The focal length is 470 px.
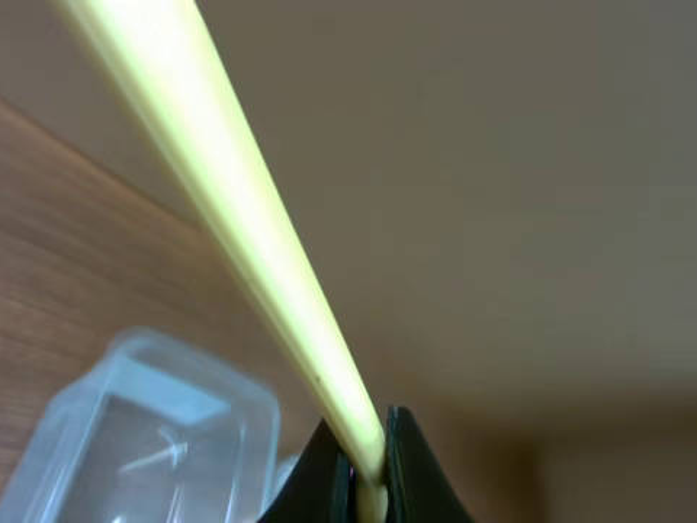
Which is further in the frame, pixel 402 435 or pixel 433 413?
pixel 433 413

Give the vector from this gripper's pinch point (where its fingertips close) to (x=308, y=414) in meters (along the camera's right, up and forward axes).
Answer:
(-0.047, -0.131, 0.416)

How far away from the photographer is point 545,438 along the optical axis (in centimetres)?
91.0

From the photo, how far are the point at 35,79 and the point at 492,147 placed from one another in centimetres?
35.8

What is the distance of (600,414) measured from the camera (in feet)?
2.613

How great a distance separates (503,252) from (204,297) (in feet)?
1.007

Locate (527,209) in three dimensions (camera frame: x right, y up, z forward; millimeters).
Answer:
(170, 49, 438)

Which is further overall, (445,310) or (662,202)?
(445,310)

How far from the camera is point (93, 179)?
422 mm

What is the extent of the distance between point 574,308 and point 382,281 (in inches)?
9.45

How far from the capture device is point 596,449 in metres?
0.882

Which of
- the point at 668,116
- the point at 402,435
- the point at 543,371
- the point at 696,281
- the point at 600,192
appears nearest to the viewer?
the point at 402,435

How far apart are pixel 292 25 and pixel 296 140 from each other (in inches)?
3.76

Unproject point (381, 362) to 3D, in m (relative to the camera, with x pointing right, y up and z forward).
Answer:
(0.046, -0.142, 0.661)

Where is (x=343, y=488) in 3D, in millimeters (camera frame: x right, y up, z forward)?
(-1, -33, 69)

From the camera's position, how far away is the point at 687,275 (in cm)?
49.8

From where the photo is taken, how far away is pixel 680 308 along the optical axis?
54.9cm

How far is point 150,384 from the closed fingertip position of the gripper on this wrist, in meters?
0.281

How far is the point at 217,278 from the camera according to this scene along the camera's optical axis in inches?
19.22

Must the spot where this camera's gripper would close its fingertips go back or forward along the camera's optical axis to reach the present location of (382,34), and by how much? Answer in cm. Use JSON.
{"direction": "forward", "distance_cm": 22.3}

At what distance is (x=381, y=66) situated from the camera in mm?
336

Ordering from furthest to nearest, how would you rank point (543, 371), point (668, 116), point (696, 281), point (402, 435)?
point (543, 371)
point (696, 281)
point (668, 116)
point (402, 435)

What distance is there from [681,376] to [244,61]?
0.744 m

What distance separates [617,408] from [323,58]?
767 millimetres

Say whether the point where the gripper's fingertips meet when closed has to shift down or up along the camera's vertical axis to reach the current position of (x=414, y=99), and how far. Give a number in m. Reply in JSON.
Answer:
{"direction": "up", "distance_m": 0.156}

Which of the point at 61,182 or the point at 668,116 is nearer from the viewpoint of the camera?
the point at 668,116

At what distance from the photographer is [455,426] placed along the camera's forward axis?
0.760m
